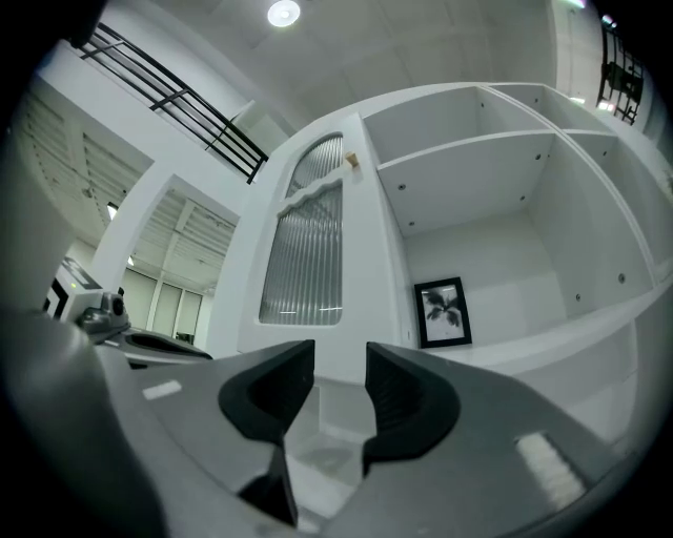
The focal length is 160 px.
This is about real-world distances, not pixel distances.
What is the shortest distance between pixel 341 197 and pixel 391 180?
0.11 m

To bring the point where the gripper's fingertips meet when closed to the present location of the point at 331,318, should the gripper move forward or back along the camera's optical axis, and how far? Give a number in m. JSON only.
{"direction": "forward", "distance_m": 0.073}

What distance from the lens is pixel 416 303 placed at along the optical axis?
343 millimetres

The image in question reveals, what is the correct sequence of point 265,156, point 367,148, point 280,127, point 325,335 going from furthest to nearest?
point 280,127 → point 265,156 → point 367,148 → point 325,335

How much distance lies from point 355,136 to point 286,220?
9.89 inches

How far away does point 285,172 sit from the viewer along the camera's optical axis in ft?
1.46

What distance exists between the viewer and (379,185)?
23.1cm

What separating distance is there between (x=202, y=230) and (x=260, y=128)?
8.140 feet

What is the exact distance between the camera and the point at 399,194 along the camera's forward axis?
0.30 m

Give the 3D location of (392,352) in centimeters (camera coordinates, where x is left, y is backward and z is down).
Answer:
(-3.1, -8.2, 5.0)

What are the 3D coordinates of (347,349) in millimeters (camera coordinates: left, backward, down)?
(-8, -150, 85)

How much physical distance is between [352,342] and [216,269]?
395.7 centimetres

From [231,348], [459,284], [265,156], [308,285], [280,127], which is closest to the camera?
[308,285]

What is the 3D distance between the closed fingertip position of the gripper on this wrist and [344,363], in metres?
0.06

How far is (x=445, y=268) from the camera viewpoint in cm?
34.5

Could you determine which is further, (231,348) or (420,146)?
(231,348)

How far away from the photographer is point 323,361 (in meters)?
0.16

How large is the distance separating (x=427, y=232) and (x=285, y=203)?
0.38m

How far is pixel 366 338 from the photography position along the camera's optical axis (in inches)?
5.66

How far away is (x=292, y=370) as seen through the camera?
2.84 inches

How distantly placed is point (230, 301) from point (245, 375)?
110.8 centimetres

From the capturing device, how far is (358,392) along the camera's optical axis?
1.066ft

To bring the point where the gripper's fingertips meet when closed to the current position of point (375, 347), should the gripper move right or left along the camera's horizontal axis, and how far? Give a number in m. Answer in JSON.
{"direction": "right", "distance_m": 0.031}

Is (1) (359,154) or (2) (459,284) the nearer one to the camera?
(1) (359,154)

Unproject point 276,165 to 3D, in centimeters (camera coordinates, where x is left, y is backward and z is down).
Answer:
(69.8, -150.5, -110.2)

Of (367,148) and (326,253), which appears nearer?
(326,253)

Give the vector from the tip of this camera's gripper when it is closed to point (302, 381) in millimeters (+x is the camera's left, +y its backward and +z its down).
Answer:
(15, 26, 17)
